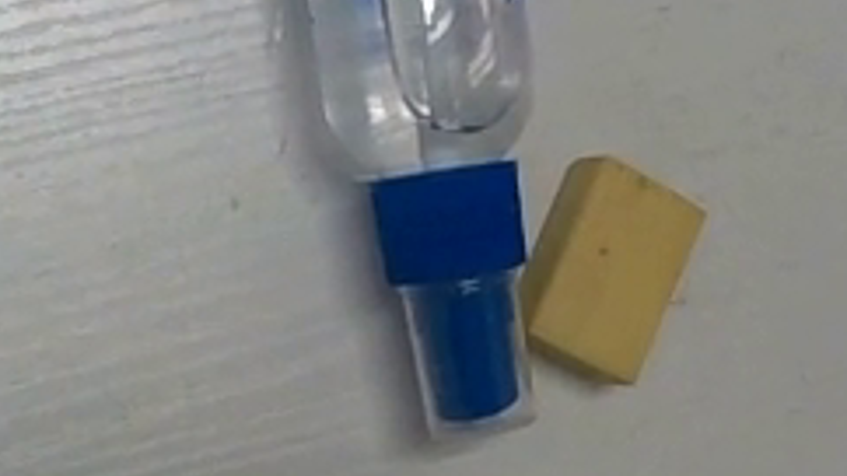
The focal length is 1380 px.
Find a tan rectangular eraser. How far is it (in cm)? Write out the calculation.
Position in the image: (617, 239)
Edges: (565, 361), (645, 175)
Span in pixels = √((645 − 565)² + (361 − 175)²) = 202 px
True span ≈ 3.3 cm
Distance from the camera = focal length × true span ÷ span in pixels = 1380 × 3.3 ÷ 202 = 22.5 cm
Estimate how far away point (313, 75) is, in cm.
21.6
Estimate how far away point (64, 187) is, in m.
0.20
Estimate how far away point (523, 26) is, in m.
0.20
